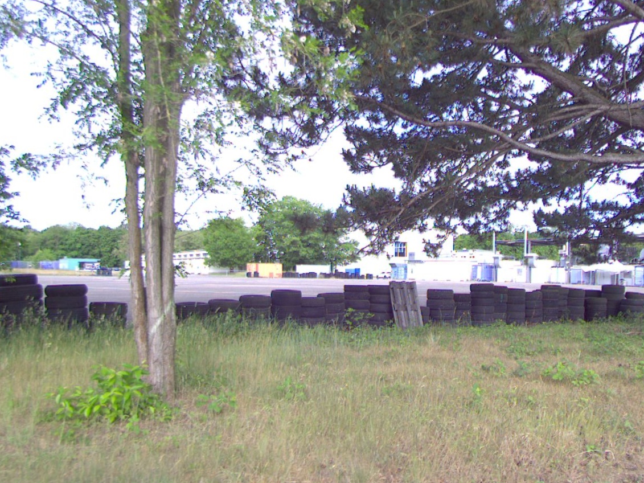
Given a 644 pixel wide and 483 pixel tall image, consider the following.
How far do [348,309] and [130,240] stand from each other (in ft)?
24.8

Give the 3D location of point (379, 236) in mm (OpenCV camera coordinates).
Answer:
(1090, -78, 10478)

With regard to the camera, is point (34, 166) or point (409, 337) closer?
point (34, 166)

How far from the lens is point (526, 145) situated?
33.1 feet

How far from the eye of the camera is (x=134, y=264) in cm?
519

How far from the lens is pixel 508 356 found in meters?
7.32

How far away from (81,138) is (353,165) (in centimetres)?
562

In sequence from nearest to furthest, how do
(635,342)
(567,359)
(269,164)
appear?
(269,164) < (567,359) < (635,342)

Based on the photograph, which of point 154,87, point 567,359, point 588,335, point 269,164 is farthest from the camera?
point 588,335

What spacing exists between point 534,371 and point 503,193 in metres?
9.86

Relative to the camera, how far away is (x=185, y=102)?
10.2 ft

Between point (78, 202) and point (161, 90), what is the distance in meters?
4.13

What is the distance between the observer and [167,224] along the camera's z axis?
202 inches

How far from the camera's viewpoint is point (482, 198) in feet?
42.3

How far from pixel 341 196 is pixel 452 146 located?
224 cm

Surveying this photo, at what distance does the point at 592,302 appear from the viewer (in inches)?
646

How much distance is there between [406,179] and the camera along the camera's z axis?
10.0 metres

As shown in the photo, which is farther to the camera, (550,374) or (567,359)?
(567,359)

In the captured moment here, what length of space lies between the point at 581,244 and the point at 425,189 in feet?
29.9

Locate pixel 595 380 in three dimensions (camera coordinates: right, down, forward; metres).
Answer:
(2.94, 1.44, 5.83)

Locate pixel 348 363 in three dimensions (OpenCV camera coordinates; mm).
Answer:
(320, 1370, 6513)

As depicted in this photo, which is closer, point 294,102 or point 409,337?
point 294,102

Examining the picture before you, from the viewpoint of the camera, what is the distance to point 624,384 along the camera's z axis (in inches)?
229
